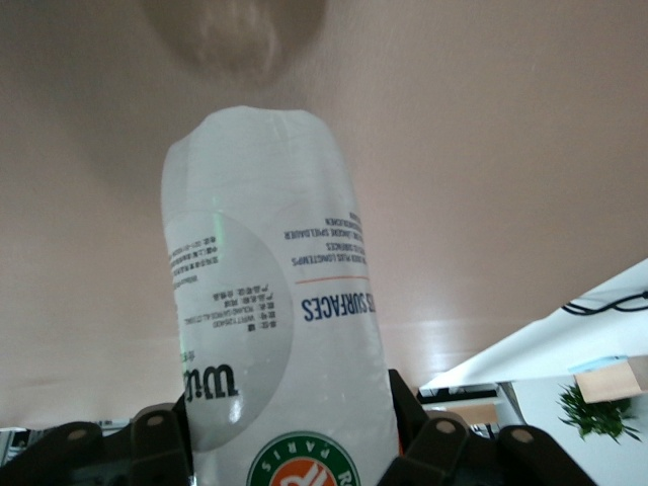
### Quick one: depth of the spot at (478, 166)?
I'd estimate 26.1 centimeters.

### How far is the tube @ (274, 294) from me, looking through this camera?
Around 11.6 centimeters.

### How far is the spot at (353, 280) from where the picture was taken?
Estimated at 12.8 centimeters.

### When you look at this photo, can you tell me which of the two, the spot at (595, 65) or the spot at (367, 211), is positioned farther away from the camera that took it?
Probably the spot at (367, 211).

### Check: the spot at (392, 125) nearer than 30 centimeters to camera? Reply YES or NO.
YES.

